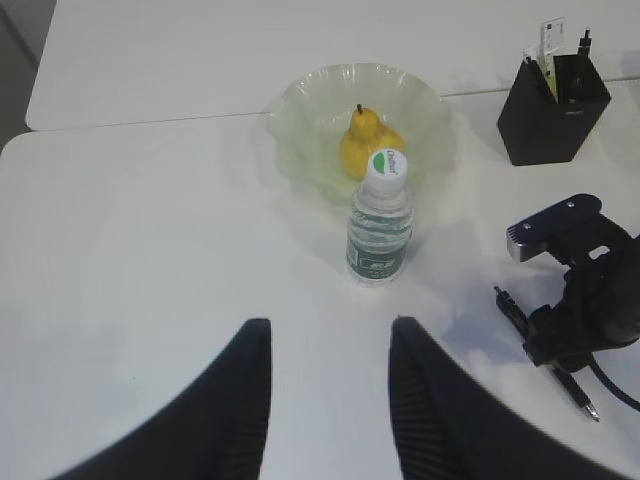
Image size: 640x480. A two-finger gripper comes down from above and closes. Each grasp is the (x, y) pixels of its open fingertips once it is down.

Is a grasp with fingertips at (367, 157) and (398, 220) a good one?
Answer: Yes

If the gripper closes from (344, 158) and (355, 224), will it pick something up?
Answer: No

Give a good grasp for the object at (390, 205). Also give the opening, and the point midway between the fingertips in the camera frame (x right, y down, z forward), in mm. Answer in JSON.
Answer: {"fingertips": [[337, 188], [431, 192]], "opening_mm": 75, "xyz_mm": [52, -27, 399]}

